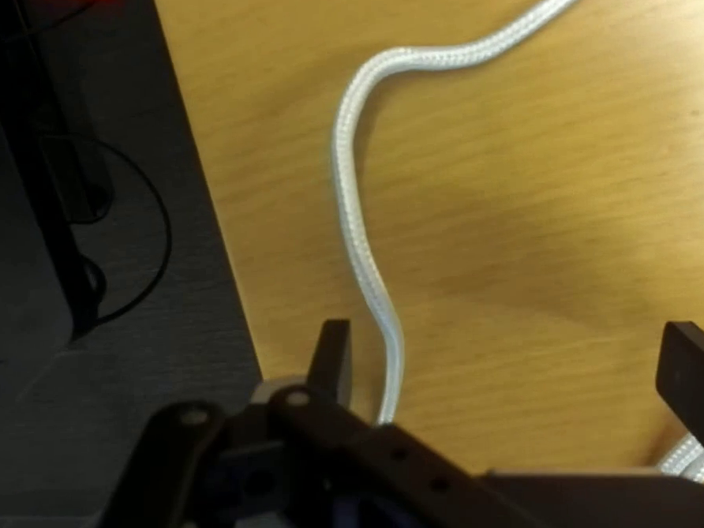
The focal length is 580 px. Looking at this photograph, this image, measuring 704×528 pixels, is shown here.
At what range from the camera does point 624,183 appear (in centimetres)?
16.9

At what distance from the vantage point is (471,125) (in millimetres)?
178

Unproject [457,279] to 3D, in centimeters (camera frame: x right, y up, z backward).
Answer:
(3.6, -0.5, -19.5)

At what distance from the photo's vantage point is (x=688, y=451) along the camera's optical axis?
7.31 inches

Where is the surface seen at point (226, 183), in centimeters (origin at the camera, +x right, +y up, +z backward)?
(-4.4, 2.9, -21.0)

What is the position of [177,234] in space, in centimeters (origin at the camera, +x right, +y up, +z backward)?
(-40.3, 6.8, -138.8)

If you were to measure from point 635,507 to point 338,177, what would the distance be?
12.9cm

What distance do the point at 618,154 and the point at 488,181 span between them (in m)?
0.039

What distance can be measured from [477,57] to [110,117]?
51.85 inches

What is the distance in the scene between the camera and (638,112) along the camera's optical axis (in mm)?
162

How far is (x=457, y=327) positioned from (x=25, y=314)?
18.5cm

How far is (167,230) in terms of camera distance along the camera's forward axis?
4.552ft

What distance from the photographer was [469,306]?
0.645 ft

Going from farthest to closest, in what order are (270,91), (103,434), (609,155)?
1. (103,434)
2. (270,91)
3. (609,155)

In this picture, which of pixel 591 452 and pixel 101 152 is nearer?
pixel 591 452

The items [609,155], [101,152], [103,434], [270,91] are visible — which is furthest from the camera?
[103,434]

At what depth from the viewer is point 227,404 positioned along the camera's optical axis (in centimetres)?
150.8

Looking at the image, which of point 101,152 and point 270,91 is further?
point 101,152

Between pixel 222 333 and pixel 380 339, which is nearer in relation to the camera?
pixel 380 339

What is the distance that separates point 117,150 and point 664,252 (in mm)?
1356

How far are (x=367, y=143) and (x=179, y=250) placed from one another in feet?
4.200

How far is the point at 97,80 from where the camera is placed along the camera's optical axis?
1310 millimetres

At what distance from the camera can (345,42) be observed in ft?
0.598
